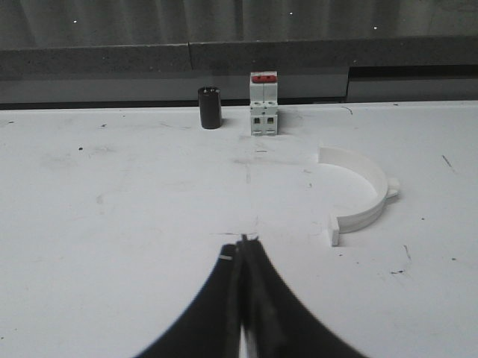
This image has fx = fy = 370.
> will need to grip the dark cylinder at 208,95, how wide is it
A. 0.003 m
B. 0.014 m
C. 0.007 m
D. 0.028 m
D
